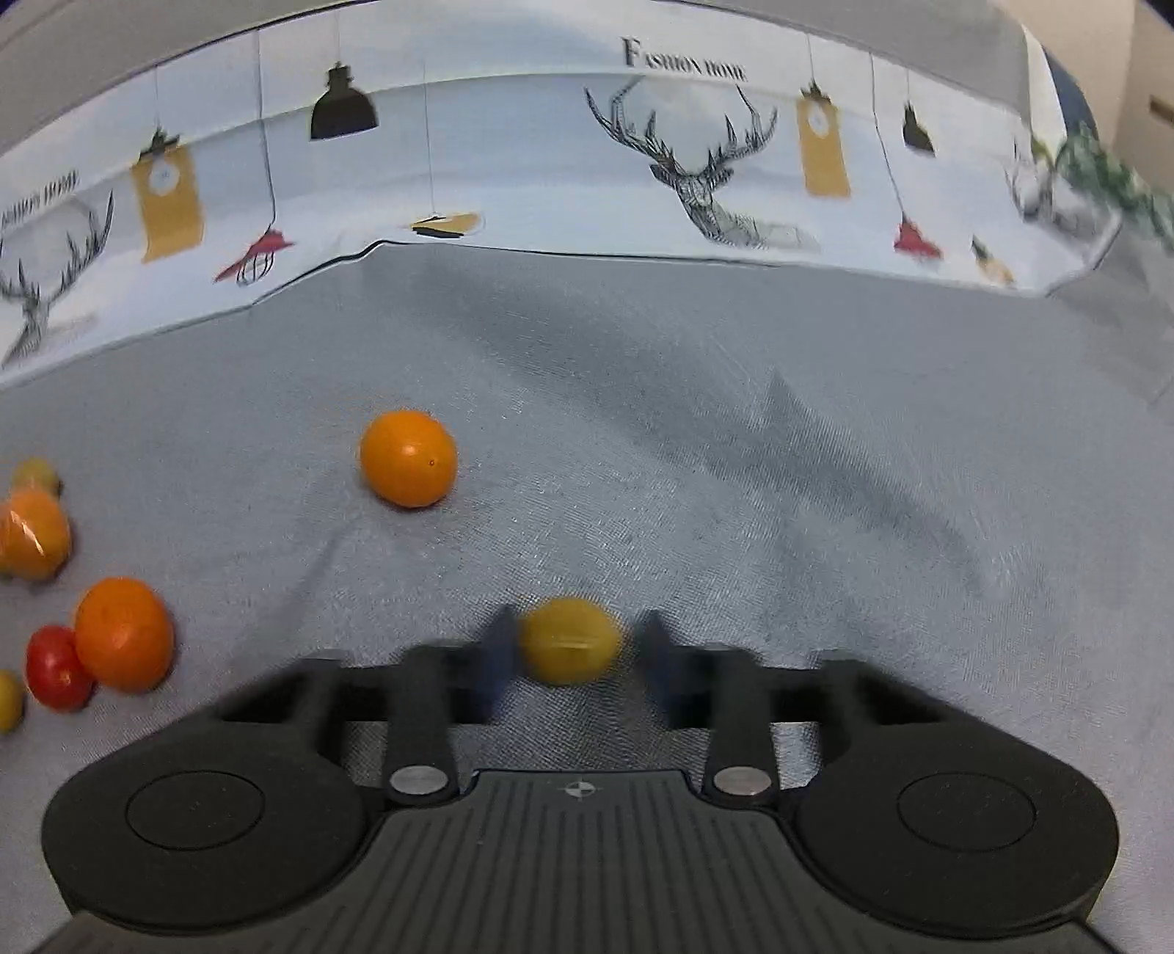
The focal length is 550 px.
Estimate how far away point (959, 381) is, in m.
0.278
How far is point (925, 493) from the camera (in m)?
0.200
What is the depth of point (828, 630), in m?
0.159
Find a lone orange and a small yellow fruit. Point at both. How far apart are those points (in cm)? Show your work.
Lone orange: pixel (408, 459), depth ~ 18.1 cm
Small yellow fruit: pixel (569, 639), depth ~ 13.1 cm
Gap across the image ~ 7.3 cm
Depth gap = 18.1 - 13.1 = 5.0 cm
Distance = sqrt(gap across the image**2 + depth gap**2) = sqrt(7.3**2 + 5.0**2) = 8.8 cm
